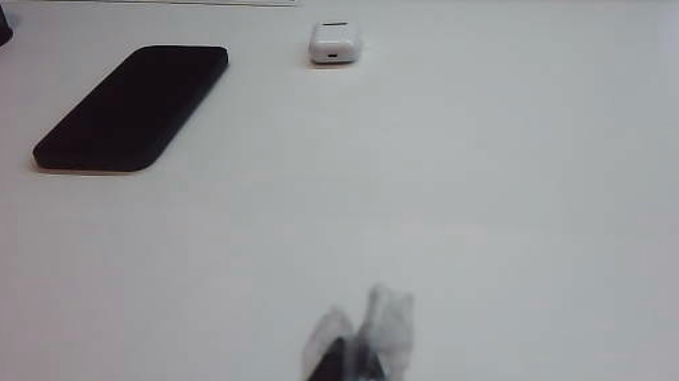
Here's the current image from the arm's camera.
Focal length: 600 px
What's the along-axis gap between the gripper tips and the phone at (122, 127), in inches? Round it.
11 inches
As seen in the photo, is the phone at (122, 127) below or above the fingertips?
above
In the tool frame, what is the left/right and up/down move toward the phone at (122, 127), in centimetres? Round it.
19 centimetres to the left, then 14 centimetres down
